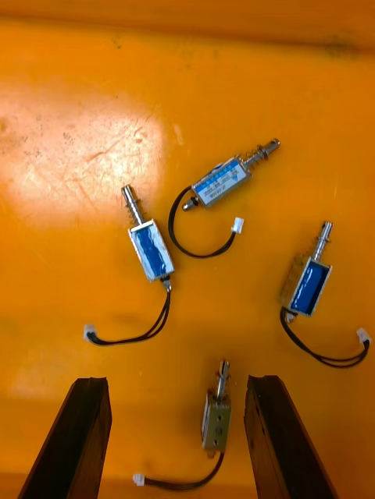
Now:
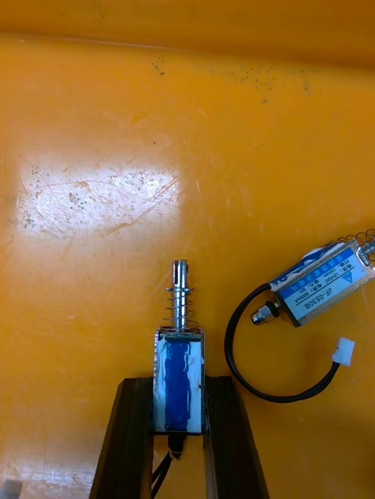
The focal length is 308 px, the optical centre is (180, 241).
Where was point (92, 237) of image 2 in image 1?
[81, 162]
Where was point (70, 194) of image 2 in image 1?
[64, 133]
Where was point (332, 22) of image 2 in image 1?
[223, 15]
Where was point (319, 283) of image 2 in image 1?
[218, 182]
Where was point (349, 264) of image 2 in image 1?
[235, 170]
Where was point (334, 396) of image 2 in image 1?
[234, 253]
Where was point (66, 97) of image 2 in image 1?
[54, 65]
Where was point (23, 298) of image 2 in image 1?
[40, 203]
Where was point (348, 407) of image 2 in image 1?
[242, 258]
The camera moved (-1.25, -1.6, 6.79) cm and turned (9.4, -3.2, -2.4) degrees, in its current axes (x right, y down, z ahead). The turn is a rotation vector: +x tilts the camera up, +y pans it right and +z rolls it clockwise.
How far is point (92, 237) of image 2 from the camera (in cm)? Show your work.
In image 1: (81, 162)
Lens distortion: small
With the camera's turn undone = (81, 162) rotated by (-9.4, 3.2, 2.4) degrees = (104, 211)
Shift in y = 211 - 237 = -26 px
Pixels from centre = 211 - 241 = -30 px
Depth = (focal length * move down - pixels from centre * move ahead) / shift = (308 * (-1.6) - (-30) * 6.79) / (-26) = (-492.8 - (-203.7)) / (-26) = -289.1 / (-26) = 11.1 cm
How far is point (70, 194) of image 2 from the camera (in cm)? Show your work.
In image 1: (64, 133)
Lens distortion: small
With the camera's turn undone = (64, 133) rotated by (-9.4, 3.2, 2.4) degrees = (91, 184)
Shift in x = 91 - 70 = 21 px
Pixels from centre = 91 - 180 = -89 px
Depth = (focal length * move right - pixels from centre * move ahead) / shift = (308 * (-1.25) - (-89) * 6.79) / 21 = (-385 - (-604.31)) / 21 = 219.31 / 21 = 10.4 cm
